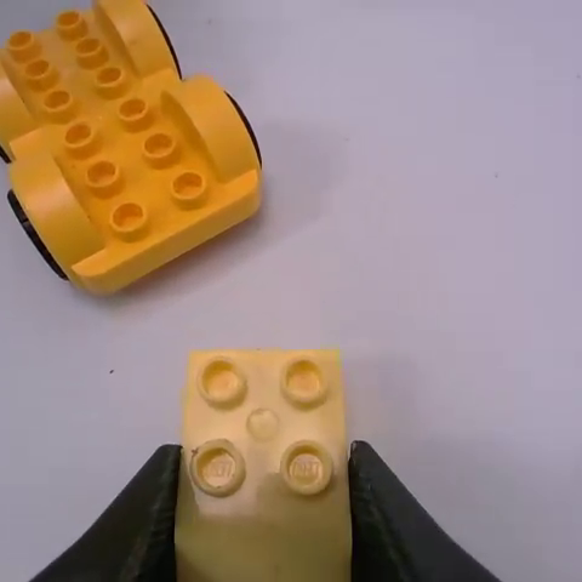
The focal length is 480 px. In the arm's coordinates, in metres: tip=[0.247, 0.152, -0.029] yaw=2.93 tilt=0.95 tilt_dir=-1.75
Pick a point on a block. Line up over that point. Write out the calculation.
Block: at (263, 514)
Where the gripper would land: (266, 470)
Offset right in the picture ≈ 0.000 m
Offset up in the picture ≈ -0.009 m
Picture right, in the arm's axes = (cos(yaw), sin(yaw)) = (cos(2.93), sin(2.93)) = (-0.978, 0.210)
Picture up, in the arm's axes = (-sin(yaw), cos(yaw)) = (-0.210, -0.978)
Move = offset right · picture right + offset up · picture up = 0.000 · (-0.978, 0.210) + (-0.009) · (-0.210, -0.978) = (0.002, 0.009) m
New position = tip + move = (0.247, 0.152) + (0.002, 0.009) = (0.249, 0.161) m
Distance to move = √(0.002² + 0.009²) = 0.009 m
Lined up before moving (within 0.02 m)? 0.009 < 0.02, so yes
